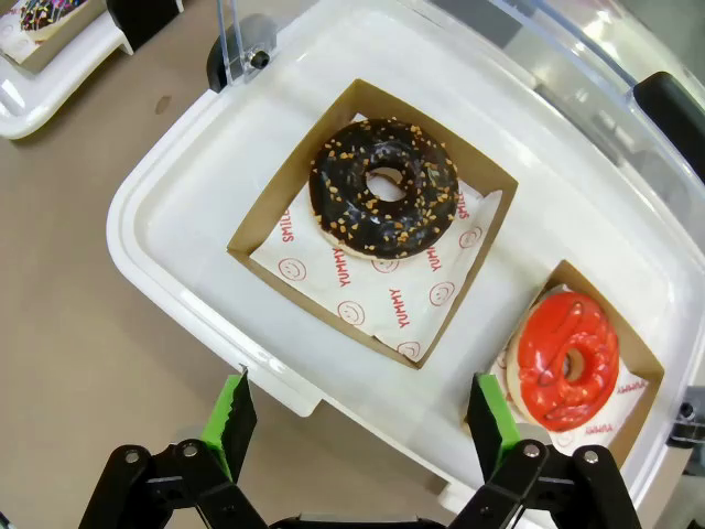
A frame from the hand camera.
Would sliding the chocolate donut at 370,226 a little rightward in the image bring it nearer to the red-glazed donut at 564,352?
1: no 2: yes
2
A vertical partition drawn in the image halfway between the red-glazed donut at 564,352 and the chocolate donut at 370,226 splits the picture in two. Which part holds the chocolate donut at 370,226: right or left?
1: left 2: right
1
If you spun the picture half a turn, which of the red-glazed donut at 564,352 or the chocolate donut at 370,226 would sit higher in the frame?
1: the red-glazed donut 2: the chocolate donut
1
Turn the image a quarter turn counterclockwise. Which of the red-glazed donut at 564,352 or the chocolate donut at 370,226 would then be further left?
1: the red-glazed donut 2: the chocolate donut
2
